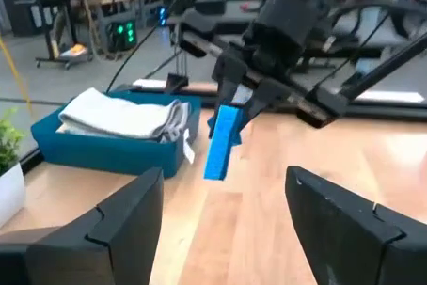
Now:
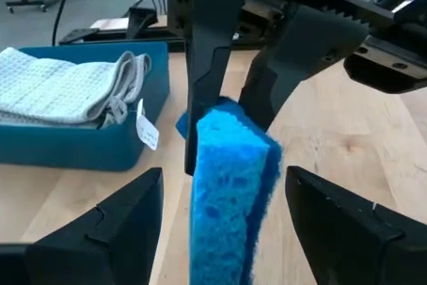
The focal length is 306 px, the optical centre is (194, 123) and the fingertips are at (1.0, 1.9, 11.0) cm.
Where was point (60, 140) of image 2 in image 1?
[127, 151]
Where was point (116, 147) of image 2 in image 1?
[166, 158]
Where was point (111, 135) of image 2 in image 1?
[165, 149]
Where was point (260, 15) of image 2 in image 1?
[256, 81]
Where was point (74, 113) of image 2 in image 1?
[143, 132]
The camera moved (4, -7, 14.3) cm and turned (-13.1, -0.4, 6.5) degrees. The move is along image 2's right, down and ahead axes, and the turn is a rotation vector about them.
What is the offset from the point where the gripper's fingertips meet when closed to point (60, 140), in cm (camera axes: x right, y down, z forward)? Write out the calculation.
In image 1: (127, 151)
Lens distortion: small
Corrected for the turn = (127, 151) rotated by (13.1, 0.4, -6.5) degrees = (129, 88)
Parallax in x = 129 − 60 = 69 px
Pixels from centre = 129 − 194 = -65 px
Depth = (focal length × move right − pixels from centre × move ahead) ÷ parallax = (306 × 4 − (-65) × 14.3) ÷ 69 = (1224 − (-929.5)) ÷ 69 = 2153.5 ÷ 69 = 31.2 cm
Right of the camera = (x − centre x) × depth ÷ focal length = (60 − 194) × 31.2 ÷ 306 = -13.7 cm
Down from the camera = (y − centre y) × depth ÷ focal length = (140 − 123) × 31.2 ÷ 306 = 1.7 cm
Offset = (right, down, depth) − fingertips = (-13.7, 1.7, 31.2) − (1.0, 1.9, 11.0) = (-14.7, -0.2, 20.2) cm
Between the fingers? no
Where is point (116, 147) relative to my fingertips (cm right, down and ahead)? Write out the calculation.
In image 1: (166, 158)
Lens distortion: small
Corrected for the turn = (166, 158) rotated by (13.1, 0.4, -6.5) degrees = (168, 91)
Parallax in y = 91 − 147 = -56 px
Pixels from centre = 91 − 123 = -32 px
Depth = (focal length × move down − pixels from centre × move ahead) ÷ parallax = (306 × (-7) − (-32) × 14.3) ÷ (-56) = (-2142 − (-457.6)) ÷ (-56) = -1684.4 ÷ (-56) = 30.1 cm
Right of the camera = (x − centre x) × depth ÷ focal length = (116 − 194) × 30.1 ÷ 306 = -7.7 cm
Down from the camera = (y − centre y) × depth ÷ focal length = (147 − 123) × 30.1 ÷ 306 = 2.4 cm
Offset = (right, down, depth) − fingertips = (-7.7, 2.4, 30.1) − (1.0, 1.9, 11.0) = (-8.7, 0.5, 19.1) cm
Between the fingers? no
